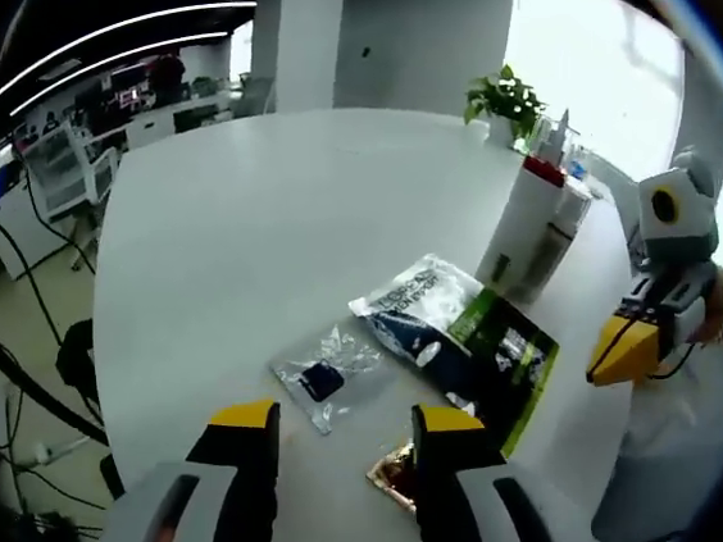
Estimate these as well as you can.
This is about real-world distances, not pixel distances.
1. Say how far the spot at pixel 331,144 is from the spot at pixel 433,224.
roughly 34.8 cm
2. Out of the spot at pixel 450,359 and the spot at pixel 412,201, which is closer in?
the spot at pixel 450,359
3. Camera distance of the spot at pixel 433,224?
roughly 31.6 cm
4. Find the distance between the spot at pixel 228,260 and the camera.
roughly 22.7 cm
